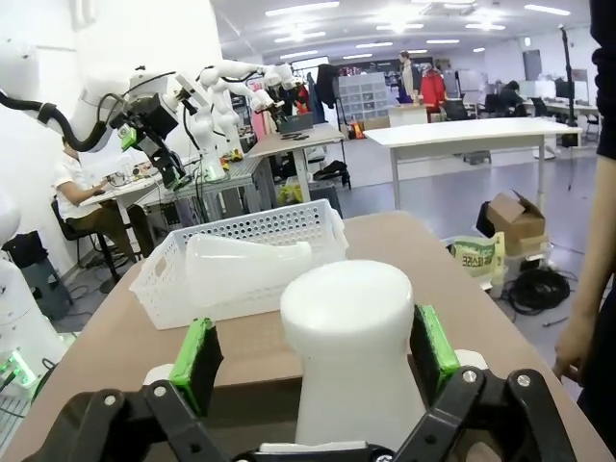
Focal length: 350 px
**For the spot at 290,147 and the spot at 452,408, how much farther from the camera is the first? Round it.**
The depth gap between the spot at 452,408 and the farther spot at 290,147 is 6 ft.

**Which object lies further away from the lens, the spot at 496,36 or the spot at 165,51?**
Comparing the spot at 165,51 and the spot at 496,36, the more distant object is the spot at 496,36.

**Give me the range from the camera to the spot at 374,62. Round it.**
The camera sees the spot at 374,62 at a depth of 18 ft.

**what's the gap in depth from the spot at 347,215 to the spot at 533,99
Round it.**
In this image, the spot at 533,99 is behind the spot at 347,215 by roughly 4 ft.

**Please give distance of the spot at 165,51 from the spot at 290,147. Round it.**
The Euclidean distance from the spot at 165,51 to the spot at 290,147 measures 9 ft.

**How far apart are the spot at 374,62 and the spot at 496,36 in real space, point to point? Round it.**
The straight-line distance between the spot at 374,62 and the spot at 496,36 is 8 ft.

